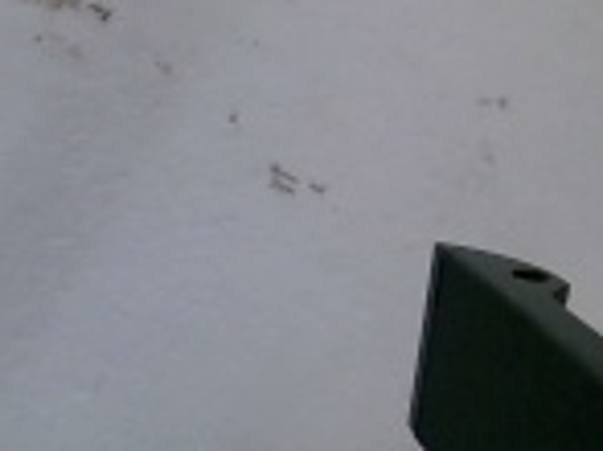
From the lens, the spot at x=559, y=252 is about 26.8 cm away.
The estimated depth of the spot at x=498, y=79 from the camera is 25.8 cm.
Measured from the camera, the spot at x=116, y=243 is 24.0 cm away.
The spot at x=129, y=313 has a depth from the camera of 24.3 cm.
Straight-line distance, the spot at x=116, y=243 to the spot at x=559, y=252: 12.1 cm.
